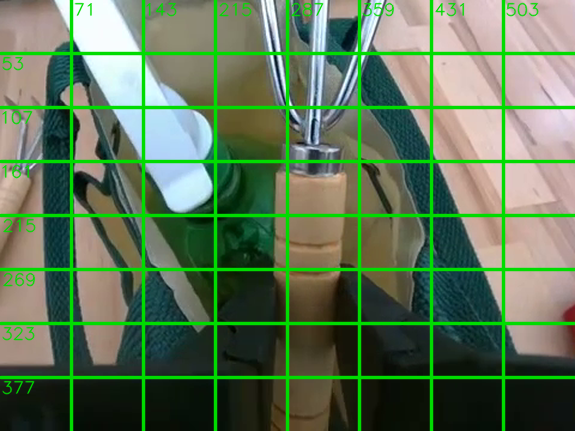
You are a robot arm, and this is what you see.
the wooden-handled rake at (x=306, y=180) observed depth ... 9.0 cm
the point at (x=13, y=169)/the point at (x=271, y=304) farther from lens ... the point at (x=13, y=169)
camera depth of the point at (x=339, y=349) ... 8.7 cm
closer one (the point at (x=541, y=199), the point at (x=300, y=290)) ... the point at (x=300, y=290)
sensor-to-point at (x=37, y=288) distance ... 24.1 cm
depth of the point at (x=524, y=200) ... 30.1 cm
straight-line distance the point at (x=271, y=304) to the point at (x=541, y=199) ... 29.7 cm
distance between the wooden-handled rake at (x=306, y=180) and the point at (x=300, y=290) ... 2.6 cm
